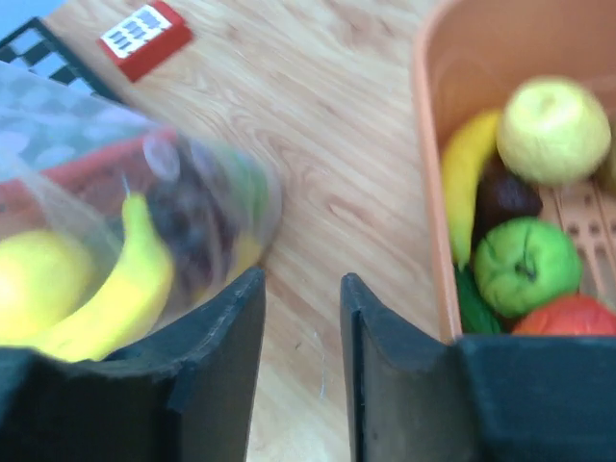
- Distance of the point at [79, 31] relative to the point at [558, 69]? Answer in cm. Roughly is fine. Leave out the unit.
= 61
- is the point at [187, 31] behind the point at [289, 239] depth-wise
= Yes.
- What's the depth to the point at [558, 69]? Answer in cm. Roughly is fine. Leave out the unit.
= 31
- please estimate depth for the point at [391, 163]
Answer in cm. Roughly is fine. Leave out the unit.
= 40
